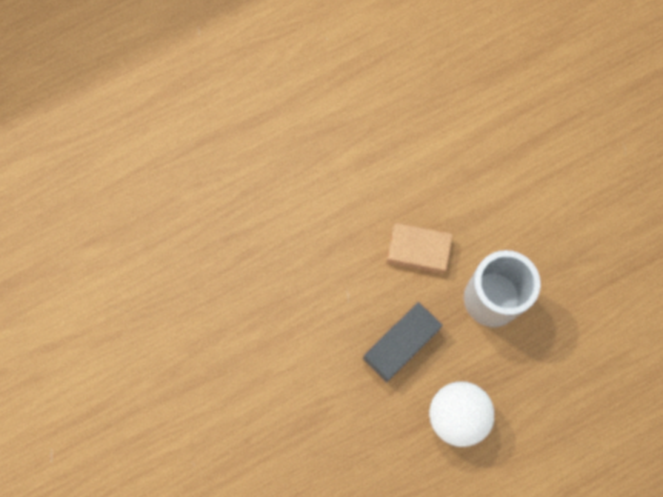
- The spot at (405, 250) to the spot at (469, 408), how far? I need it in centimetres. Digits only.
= 16
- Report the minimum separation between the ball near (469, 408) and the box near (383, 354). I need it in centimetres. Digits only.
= 4
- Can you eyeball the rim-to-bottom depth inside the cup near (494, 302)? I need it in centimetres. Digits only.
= 7
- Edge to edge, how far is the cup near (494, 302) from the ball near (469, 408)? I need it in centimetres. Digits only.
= 6
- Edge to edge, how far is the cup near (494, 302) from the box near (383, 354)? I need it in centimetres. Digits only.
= 3
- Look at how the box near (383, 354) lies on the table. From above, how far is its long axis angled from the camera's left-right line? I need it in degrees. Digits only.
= 45
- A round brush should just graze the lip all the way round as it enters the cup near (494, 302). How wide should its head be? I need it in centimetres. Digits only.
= 5
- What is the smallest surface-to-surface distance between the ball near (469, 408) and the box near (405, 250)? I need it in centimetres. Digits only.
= 11
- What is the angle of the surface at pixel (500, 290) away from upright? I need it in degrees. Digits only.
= 90
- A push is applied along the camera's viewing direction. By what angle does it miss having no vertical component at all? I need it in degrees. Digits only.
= 76
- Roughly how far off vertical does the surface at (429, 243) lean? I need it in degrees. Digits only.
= 90
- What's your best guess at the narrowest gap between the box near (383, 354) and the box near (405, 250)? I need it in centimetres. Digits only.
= 4
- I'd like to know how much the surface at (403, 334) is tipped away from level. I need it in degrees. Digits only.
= 0
